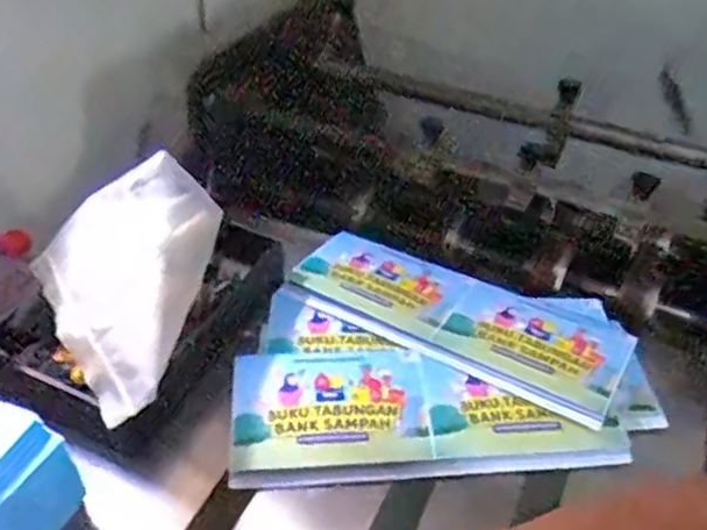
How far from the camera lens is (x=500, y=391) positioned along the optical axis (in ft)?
1.91

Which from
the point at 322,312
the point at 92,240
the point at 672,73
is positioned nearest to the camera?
the point at 672,73

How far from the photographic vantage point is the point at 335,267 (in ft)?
2.28

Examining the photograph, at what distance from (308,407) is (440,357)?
11.9 cm

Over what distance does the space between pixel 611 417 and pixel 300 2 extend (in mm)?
459

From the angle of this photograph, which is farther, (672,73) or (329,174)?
(329,174)

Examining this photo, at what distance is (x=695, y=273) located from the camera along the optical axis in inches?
26.46

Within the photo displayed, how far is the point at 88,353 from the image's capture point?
0.52 m

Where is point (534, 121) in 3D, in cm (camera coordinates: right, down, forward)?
(16.1, -12.8, 63.3)

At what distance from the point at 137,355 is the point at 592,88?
389 mm

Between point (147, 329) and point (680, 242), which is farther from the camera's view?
point (680, 242)

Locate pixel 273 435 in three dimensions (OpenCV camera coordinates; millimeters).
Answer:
(-61, 130, 551)

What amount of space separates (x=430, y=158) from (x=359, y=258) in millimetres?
122

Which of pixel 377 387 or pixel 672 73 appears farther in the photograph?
pixel 377 387

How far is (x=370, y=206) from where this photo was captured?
2.538 ft

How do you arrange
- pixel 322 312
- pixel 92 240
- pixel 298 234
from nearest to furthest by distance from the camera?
pixel 92 240, pixel 322 312, pixel 298 234

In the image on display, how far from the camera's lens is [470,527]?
53.3 cm

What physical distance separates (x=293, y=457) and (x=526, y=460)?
17.7 cm

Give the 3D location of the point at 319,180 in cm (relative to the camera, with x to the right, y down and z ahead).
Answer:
(-3.7, -9.2, 78.3)

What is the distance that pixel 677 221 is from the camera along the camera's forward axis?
65.1cm

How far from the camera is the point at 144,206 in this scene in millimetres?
589

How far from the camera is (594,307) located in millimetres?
652

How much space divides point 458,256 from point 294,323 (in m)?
0.22
